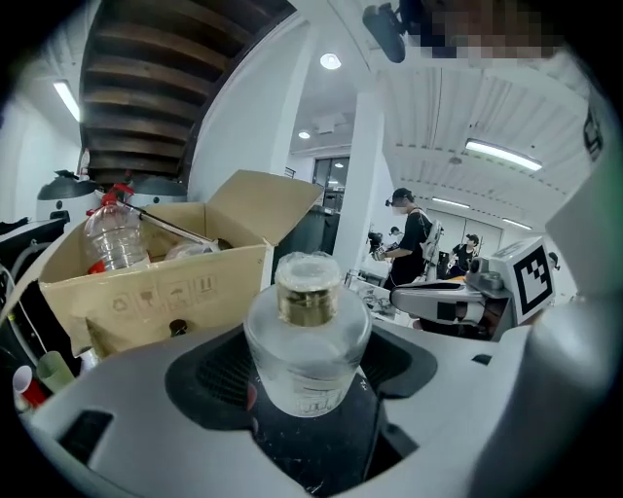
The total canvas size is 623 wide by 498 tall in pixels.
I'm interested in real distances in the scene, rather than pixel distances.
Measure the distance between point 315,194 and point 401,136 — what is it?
277.4cm

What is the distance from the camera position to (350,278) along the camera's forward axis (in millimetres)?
976

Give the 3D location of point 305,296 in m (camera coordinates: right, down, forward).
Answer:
(-0.003, 0.024, 0.071)

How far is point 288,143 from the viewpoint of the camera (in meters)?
0.624

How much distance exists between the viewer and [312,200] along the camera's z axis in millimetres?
442

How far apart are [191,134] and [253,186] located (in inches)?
60.09

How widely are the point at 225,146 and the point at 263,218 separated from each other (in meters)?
0.903

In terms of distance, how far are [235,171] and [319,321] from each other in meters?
0.967

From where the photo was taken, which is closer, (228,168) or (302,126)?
(228,168)

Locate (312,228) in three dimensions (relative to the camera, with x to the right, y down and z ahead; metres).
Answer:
(0.019, -0.148, 1.049)

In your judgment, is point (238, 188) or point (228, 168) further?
point (228, 168)

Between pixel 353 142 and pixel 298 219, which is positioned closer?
pixel 298 219

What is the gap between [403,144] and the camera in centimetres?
214.2

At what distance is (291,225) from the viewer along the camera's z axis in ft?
1.360

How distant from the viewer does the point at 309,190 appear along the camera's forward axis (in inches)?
18.49

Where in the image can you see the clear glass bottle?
(307, 350)

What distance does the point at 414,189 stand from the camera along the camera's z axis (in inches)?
162.72

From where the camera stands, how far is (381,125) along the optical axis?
108.0 cm
